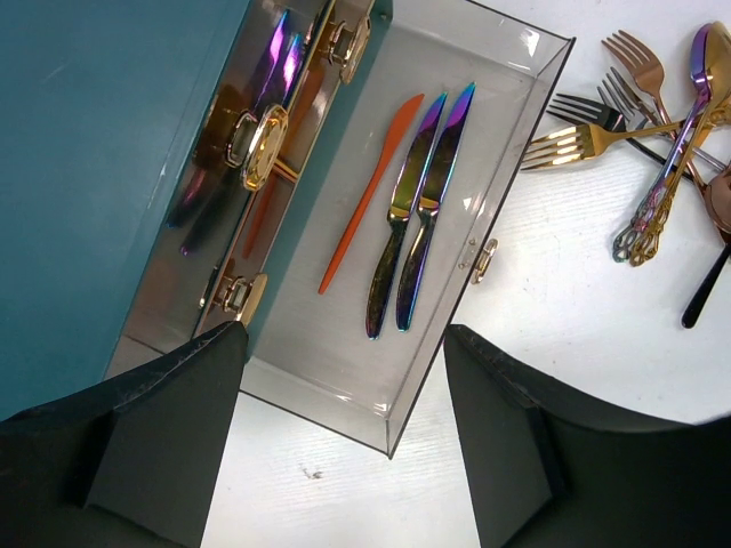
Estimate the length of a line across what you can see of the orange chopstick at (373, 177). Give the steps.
True span ≈ 18.0 cm
Edges: (321, 282), (415, 96)
Span in the image = √((415 - 321)² + (282 - 96)²) = 208 px
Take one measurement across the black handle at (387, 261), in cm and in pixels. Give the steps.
True span ≈ 10.4 cm
Edges: (369, 335), (398, 219)
Span in the image = √((398 - 369)² + (335 - 219)²) = 120 px
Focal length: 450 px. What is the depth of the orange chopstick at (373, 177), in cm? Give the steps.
Distance from the camera = focal length · true span / span in the image = 450 · 18.0 / 208 = 38.9 cm
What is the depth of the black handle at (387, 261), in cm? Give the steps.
Distance from the camera = focal length · true span / span in the image = 450 · 10.4 / 120 = 39.0 cm
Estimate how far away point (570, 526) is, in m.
0.068
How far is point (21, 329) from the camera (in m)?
0.172
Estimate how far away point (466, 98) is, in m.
0.372
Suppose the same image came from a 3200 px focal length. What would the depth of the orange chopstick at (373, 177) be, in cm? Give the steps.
Distance from the camera = focal length · true span / span in the image = 3200 · 18.0 / 208 = 276.9 cm
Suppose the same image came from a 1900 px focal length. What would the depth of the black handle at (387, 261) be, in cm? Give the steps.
Distance from the camera = focal length · true span / span in the image = 1900 · 10.4 / 120 = 164.7 cm
